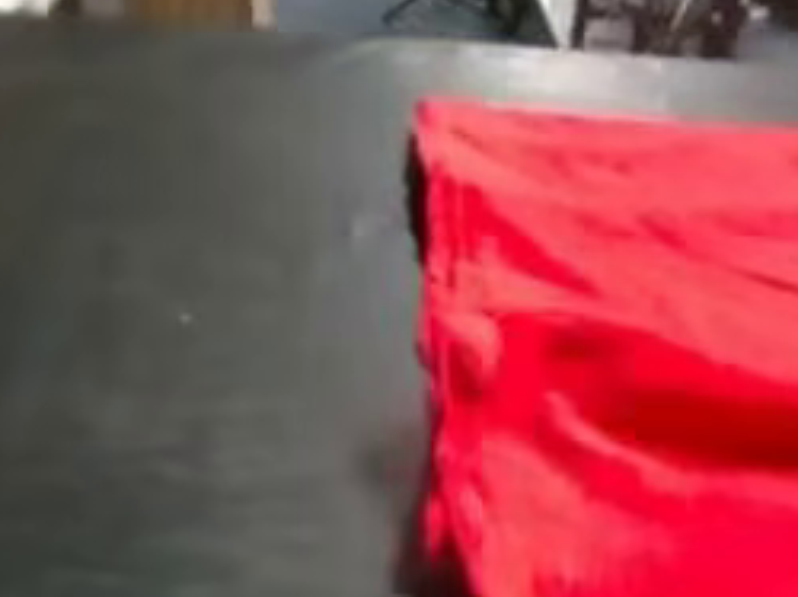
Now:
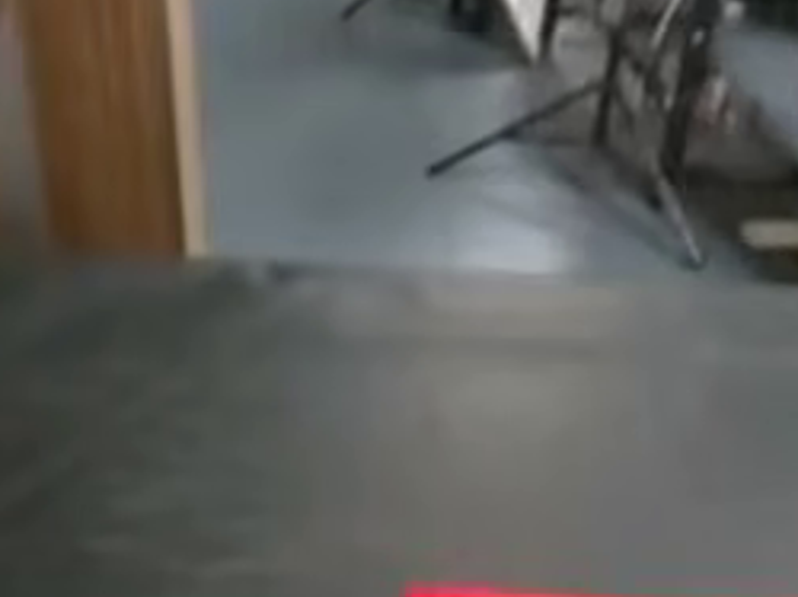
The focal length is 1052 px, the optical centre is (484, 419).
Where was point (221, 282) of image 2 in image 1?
[308, 43]
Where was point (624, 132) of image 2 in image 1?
hidden
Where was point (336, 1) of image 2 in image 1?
[378, 7]
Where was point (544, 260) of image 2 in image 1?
hidden
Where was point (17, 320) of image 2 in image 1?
[165, 49]
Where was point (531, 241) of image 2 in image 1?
hidden
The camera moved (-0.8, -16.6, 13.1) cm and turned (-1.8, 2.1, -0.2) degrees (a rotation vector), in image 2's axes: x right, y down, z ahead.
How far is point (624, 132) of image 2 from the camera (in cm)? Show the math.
Same point in image 1: hidden, so can't triangulate
Depth by eye: about 252.8 cm
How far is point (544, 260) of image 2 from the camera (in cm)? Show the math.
Same point in image 1: hidden, so can't triangulate
Depth by eye: about 212.4 cm
